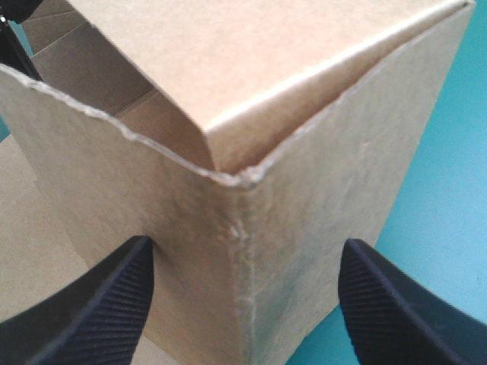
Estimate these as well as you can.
Vertically, in the tool's frame, how far is it from the tool tip's line to the box at (247, 138), in inches?
up: 1.9
